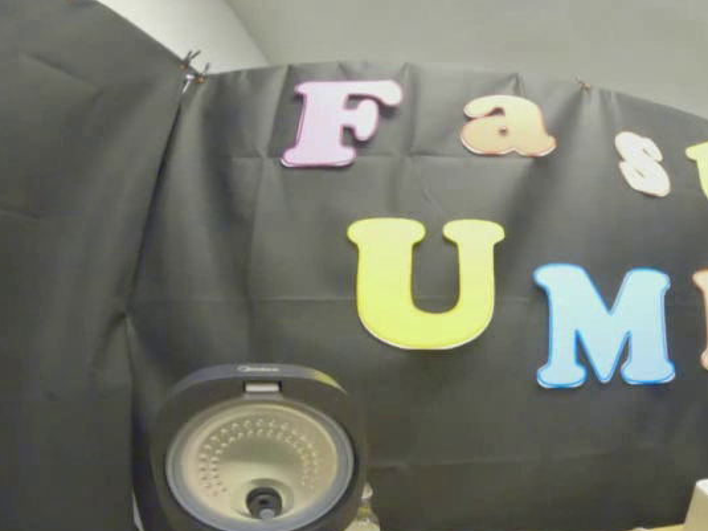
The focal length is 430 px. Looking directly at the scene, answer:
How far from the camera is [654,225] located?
3.023 feet

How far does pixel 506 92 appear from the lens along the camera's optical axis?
111.7cm

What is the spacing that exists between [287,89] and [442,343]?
0.932 m

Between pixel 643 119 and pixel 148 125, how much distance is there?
57.86 inches

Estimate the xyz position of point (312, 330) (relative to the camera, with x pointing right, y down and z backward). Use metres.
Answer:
(-0.091, 0.158, -0.913)

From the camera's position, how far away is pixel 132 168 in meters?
1.010

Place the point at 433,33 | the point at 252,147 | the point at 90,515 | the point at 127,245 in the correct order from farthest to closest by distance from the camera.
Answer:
the point at 433,33 > the point at 252,147 > the point at 127,245 > the point at 90,515

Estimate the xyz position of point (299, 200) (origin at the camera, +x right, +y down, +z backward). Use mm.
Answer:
(-134, -182, -1021)

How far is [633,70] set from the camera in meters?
1.898

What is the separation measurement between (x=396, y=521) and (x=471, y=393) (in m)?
0.380

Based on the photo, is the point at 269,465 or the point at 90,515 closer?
the point at 269,465

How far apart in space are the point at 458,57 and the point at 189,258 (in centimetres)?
235.7

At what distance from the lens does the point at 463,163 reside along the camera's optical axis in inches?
40.55

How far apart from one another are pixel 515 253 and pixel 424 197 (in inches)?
10.39

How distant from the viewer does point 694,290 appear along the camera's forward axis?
0.847 m

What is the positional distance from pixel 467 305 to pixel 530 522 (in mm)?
604

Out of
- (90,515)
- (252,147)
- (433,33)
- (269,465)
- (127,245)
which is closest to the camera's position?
(269,465)

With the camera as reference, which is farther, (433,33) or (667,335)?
(433,33)

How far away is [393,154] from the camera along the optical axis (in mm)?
1054

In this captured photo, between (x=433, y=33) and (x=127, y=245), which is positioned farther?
(x=433, y=33)

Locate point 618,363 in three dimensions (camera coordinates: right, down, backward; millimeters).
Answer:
(618, 237, -823)

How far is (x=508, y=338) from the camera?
0.878 meters

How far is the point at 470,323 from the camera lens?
0.878m
